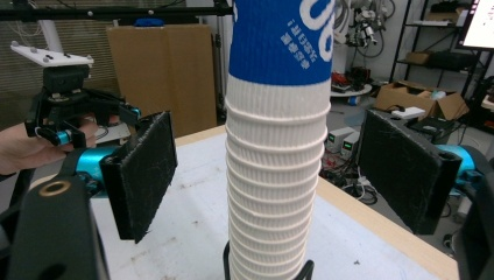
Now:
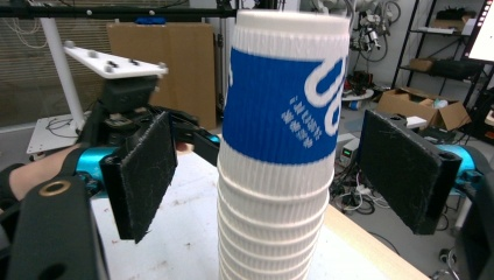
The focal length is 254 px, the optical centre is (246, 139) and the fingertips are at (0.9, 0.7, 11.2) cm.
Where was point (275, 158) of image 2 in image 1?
[277, 79]
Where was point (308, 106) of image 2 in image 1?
[303, 29]
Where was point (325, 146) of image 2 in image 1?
[320, 71]
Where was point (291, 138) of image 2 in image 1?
[291, 57]
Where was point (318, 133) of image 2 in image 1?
[314, 56]
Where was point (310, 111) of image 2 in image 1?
[305, 34]
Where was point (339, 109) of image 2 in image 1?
[331, 38]
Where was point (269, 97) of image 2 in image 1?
[270, 21]
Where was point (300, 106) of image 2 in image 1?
[296, 29]
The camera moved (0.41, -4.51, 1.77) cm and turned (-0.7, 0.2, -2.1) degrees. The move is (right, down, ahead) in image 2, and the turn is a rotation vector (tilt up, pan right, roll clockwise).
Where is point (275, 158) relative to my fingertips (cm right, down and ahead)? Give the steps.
Same point in image 1: (277, 79)
Lens distortion: small
Corrected for the turn = (277, 79) rotated by (0.7, -0.2, 2.1) degrees = (278, 77)
Parallax in y = 77 - 158 = -81 px
Pixels from centre = 77 - 139 = -62 px
Depth = (focal length * move down - pixels from centre * move ahead) / parallax = (254 * (-4.51) - (-62) * 1.77) / (-81) = (-1145.54 - (-109.74)) / (-81) = -1035.8 / (-81) = 12.8 cm
Right of the camera = (x - centre x) * depth / focal length = (275 - 246) * 12.8 / 254 = 1.5 cm
Down from the camera = (y - centre y) * depth / focal length = (158 - 139) * 12.8 / 254 = 1.0 cm
From the fingertips = (right, down, depth) - fingertips = (1.5, 1.0, 12.8) - (0.9, 0.7, 11.2) = (0.6, 0.3, 1.6) cm
Between the fingers? maybe
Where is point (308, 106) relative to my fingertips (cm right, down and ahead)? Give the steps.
Same point in image 1: (303, 29)
Lens distortion: small
Corrected for the turn = (303, 29) rotated by (0.7, -0.2, 2.1) degrees = (306, 28)
Parallax in y = 28 - 106 = -78 px
Pixels from centre = 28 - 139 = -111 px
Depth = (focal length * move down - pixels from centre * move ahead) / parallax = (254 * (-4.51) - (-111) * 1.77) / (-78) = (-1145.54 - (-196.47)) / (-78) = -949.07 / (-78) = 12.2 cm
Right of the camera = (x - centre x) * depth / focal length = (308 - 246) * 12.2 / 254 = 3.0 cm
Down from the camera = (y - centre y) * depth / focal length = (106 - 139) * 12.2 / 254 = -1.6 cm
From the fingertips = (right, down, depth) - fingertips = (3.0, -1.6, 12.2) - (0.9, 0.7, 11.2) = (2.1, -2.3, 1.0) cm
Between the fingers? no
